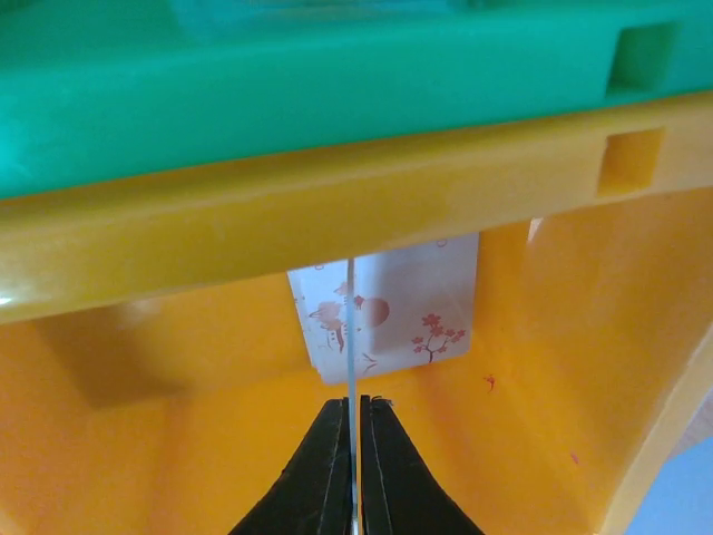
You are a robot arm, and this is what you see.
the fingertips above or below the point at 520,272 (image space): Below.
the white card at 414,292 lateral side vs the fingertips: Right.
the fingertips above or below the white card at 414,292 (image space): Below.
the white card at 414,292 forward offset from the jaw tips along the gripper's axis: 4.9 cm.
